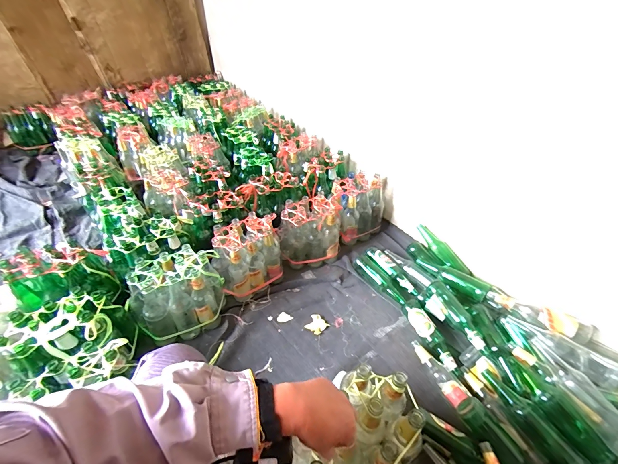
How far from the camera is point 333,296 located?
1166 millimetres

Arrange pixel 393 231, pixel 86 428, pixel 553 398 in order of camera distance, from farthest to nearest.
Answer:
pixel 393 231 > pixel 553 398 > pixel 86 428

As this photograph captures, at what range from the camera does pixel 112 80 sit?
75.80 inches

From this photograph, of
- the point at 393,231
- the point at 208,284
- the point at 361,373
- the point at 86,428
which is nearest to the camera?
the point at 86,428

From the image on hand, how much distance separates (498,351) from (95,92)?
7.992 ft

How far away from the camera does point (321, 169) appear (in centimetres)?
139.6

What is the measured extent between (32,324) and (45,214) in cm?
90.6

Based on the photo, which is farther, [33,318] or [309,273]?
[309,273]

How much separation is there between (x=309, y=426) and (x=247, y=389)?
9.3 centimetres

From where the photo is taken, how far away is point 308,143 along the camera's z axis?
5.227 ft

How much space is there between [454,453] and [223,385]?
2.369ft

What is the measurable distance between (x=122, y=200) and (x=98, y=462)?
110.1 centimetres

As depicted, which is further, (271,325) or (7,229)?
(7,229)

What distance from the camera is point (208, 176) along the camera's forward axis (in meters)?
1.337

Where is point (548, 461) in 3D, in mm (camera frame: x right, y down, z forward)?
(594, 570, 730)

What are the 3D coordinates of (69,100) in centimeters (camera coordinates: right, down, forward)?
(-139.4, -76.2, 170.9)

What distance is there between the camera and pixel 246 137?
63.89 inches

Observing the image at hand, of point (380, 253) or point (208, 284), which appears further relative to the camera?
point (380, 253)

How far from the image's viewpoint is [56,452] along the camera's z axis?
285mm

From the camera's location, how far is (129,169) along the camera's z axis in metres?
1.604

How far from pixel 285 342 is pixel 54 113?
1863 mm

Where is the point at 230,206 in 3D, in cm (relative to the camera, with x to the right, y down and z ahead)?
(-31.8, -10.1, 118.7)

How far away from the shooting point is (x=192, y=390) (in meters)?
0.358
